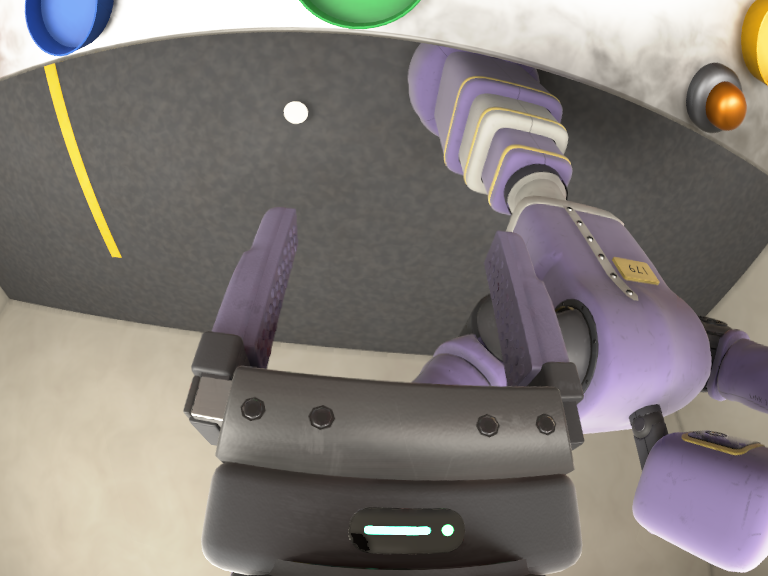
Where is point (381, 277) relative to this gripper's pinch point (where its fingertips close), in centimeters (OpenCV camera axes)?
(-1.7, -3.6, 180.7)

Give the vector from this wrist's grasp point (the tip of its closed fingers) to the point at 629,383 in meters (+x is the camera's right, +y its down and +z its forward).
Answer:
(0.223, 0.107, 0.157)

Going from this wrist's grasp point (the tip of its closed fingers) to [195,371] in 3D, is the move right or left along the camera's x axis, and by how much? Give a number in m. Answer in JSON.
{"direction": "left", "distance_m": 0.047}

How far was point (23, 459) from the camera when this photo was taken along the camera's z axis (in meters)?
1.463

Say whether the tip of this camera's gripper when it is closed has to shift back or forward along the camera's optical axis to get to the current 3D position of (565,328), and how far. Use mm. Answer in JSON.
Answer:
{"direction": "forward", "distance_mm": 188}

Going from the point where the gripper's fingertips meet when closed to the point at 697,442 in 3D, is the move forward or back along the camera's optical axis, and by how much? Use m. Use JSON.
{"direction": "forward", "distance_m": 0.086}

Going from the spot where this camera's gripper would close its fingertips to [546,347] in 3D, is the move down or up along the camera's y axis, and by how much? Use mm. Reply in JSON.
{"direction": "down", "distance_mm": 34}

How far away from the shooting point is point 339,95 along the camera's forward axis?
47.90 inches

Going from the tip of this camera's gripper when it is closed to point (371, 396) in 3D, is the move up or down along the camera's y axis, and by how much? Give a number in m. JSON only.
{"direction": "down", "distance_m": 0.039}

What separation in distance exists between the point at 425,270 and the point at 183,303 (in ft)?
5.009

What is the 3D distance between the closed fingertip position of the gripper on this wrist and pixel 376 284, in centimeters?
184.9

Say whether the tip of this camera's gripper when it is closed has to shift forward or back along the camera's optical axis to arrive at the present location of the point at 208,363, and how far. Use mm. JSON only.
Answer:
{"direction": "back", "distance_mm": 53}

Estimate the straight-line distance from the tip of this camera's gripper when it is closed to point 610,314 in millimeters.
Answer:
282

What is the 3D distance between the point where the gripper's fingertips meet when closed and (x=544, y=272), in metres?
0.353

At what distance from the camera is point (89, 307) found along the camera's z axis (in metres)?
2.233

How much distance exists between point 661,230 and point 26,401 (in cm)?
424.2

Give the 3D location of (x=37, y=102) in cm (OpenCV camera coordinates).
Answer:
(-163.7, -87.7, 105.5)

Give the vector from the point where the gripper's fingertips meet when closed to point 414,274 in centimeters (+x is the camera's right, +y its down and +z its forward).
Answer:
(15.3, -5.1, 178.5)

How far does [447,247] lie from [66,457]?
2.663 metres

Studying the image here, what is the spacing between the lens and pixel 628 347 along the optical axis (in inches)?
11.47
